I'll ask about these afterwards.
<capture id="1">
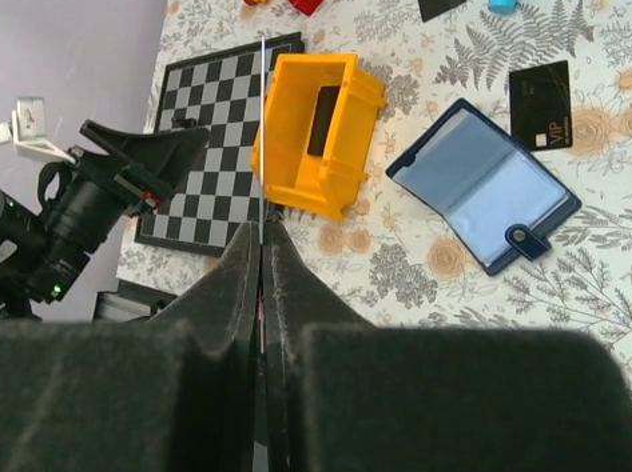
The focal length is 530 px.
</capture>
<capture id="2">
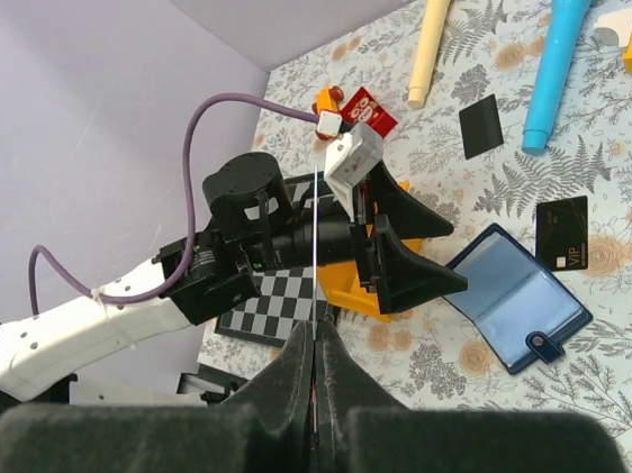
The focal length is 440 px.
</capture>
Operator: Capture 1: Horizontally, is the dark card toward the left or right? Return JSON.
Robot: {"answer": "right"}
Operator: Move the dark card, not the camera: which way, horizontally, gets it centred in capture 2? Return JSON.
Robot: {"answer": "left"}
